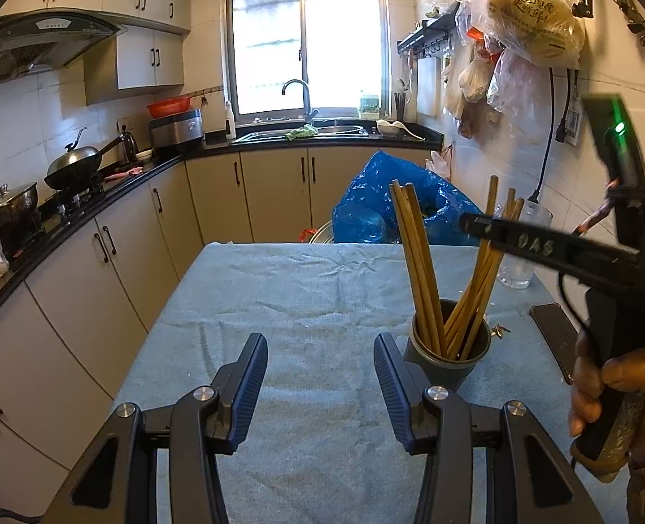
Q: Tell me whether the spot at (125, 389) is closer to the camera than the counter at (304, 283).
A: Yes.
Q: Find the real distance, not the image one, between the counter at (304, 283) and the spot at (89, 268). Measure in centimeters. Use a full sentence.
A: From the counter at (304, 283) to the spot at (89, 268) it is 86.4 cm.
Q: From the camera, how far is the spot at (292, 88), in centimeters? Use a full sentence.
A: From the lens, the spot at (292, 88) is about 170.3 cm away.
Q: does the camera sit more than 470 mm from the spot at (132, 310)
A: Yes.
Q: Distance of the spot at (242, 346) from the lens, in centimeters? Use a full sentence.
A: The spot at (242, 346) has a depth from the camera of 34.2 cm.
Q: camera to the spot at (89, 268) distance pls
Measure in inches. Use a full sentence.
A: Relative to the camera, the spot at (89, 268) sits at a depth of 28.9 in.
